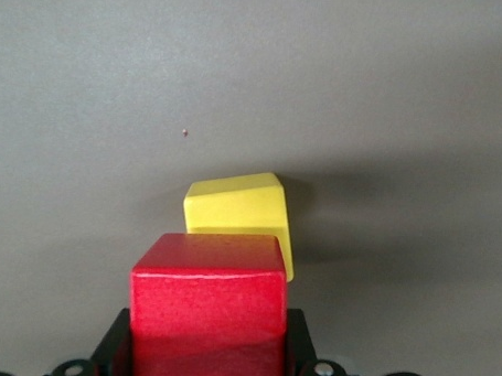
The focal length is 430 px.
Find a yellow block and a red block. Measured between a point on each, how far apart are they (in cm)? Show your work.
Yellow block: pixel (237, 204), depth ≈ 20.7 cm
Red block: pixel (207, 292), depth ≈ 13.9 cm
Offset across the image ≈ 2.5 cm
Depth offset = 20.7 − 13.9 = 6.8 cm
Distance = √(offset across the image² + depth offset²) = √(2.5² + 6.8²) = 7.2 cm
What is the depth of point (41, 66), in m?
0.24
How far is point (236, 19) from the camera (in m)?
0.24
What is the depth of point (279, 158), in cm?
25.0
